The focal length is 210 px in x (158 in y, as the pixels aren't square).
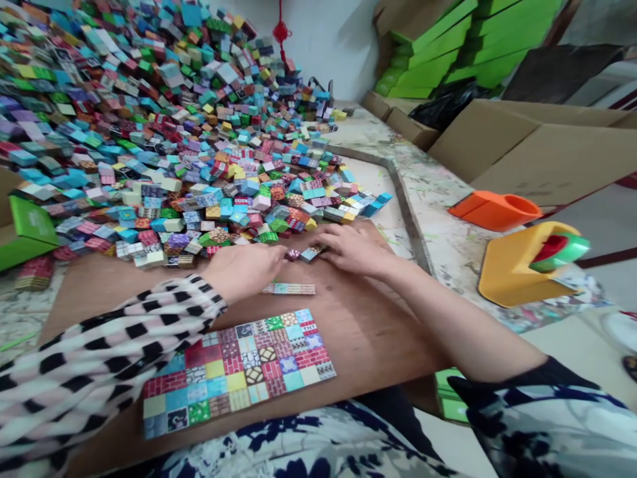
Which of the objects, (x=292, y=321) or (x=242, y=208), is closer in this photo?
(x=292, y=321)

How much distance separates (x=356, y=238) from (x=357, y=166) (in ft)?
1.378

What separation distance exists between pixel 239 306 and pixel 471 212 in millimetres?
551

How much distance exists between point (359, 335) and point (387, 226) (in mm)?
289

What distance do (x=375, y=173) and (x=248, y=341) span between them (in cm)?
59.6

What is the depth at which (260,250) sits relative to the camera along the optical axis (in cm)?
24.3

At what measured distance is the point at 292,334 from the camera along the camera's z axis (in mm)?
267

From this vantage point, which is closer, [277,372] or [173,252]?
[277,372]

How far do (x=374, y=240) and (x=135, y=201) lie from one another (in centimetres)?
41.8

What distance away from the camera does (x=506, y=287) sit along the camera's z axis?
38.0 centimetres

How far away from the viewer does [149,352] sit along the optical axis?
0.151 metres

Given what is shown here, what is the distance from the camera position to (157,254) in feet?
0.890

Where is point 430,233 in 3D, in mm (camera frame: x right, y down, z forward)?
(237, -15, 496)

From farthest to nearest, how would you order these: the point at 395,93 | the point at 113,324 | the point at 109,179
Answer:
1. the point at 395,93
2. the point at 109,179
3. the point at 113,324

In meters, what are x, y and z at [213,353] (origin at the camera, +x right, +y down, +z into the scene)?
(-0.124, 0.178, 0.230)

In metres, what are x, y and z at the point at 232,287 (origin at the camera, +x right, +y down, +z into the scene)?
(-0.092, 0.069, 0.212)

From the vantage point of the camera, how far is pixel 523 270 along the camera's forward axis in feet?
1.266

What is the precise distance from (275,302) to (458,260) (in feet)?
1.220

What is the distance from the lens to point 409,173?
649 mm

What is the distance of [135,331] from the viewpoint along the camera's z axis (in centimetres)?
14.9

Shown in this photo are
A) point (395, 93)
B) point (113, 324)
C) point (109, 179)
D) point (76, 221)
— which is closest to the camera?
point (113, 324)

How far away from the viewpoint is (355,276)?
0.364 metres

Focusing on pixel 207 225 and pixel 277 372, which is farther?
pixel 207 225
